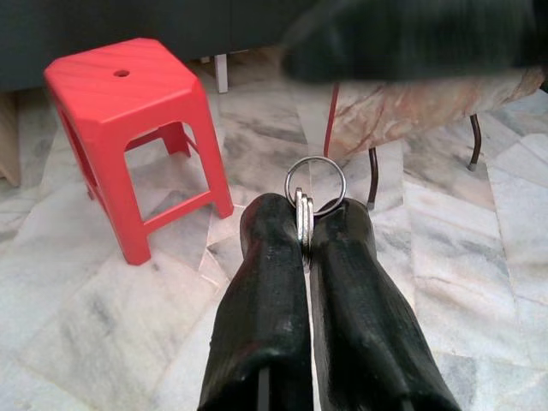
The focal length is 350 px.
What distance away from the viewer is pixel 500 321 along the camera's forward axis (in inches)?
36.90

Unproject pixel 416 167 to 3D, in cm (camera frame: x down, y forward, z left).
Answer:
(-14.3, 128.2, -52.0)

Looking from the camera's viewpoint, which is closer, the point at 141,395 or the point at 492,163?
the point at 141,395

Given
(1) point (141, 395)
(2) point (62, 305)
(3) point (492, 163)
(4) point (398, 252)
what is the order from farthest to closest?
(3) point (492, 163)
(4) point (398, 252)
(2) point (62, 305)
(1) point (141, 395)

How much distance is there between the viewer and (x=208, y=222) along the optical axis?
107.8 cm

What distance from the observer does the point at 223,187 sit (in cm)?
99.6

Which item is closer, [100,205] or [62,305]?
[62,305]

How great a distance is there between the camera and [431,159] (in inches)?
51.70

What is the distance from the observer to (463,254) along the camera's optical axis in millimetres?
1058

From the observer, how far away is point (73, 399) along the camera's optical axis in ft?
2.55

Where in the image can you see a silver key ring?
[316, 181]

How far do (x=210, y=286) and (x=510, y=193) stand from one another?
1.08 metres

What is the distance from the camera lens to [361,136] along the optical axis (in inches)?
35.49

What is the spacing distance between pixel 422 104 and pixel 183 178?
765 millimetres

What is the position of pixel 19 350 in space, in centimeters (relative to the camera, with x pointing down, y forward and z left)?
(34.4, 83.1, 61.0)

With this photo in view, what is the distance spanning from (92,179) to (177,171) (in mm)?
270

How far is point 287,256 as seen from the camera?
74 millimetres

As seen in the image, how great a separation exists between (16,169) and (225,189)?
72.4 centimetres
